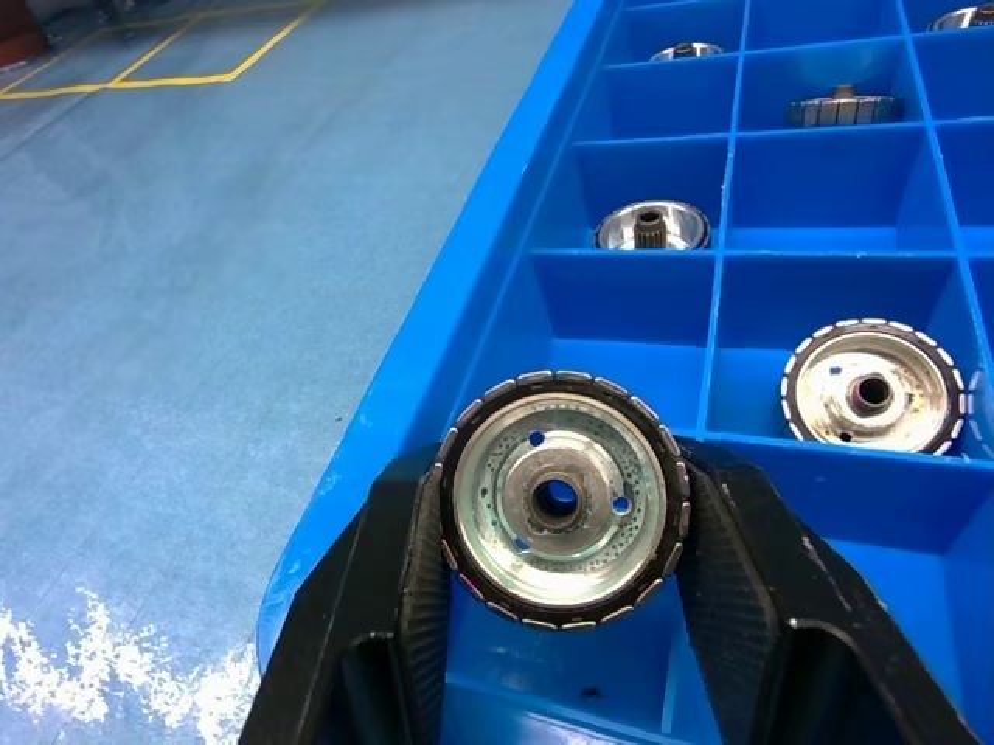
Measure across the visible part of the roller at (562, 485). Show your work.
Actual span ≈ 3.7 cm
Edge pixels: (562, 373), (562, 629)
Span in pixels = 629 - 373 = 256 px
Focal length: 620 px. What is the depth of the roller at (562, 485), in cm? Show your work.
Depth = focal length · actual span / span in pixels = 620 · 3.7 / 256 = 9.0 cm
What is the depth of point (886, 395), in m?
0.160
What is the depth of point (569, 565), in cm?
8.9
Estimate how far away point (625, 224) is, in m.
0.208
